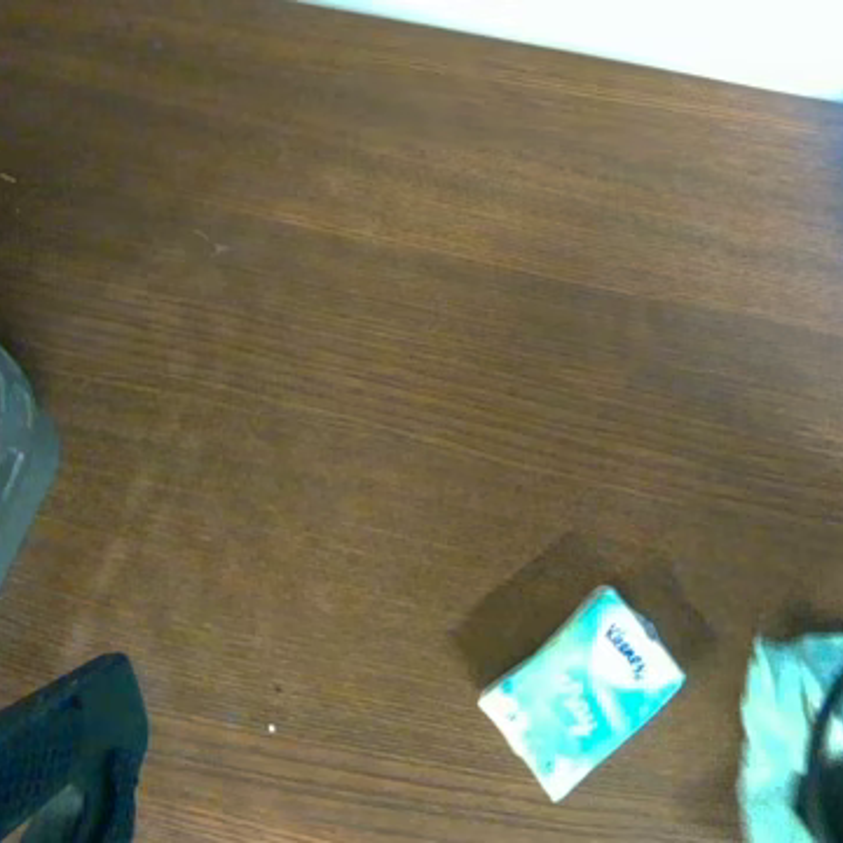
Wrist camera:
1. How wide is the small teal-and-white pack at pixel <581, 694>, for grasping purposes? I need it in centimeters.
5.0 cm
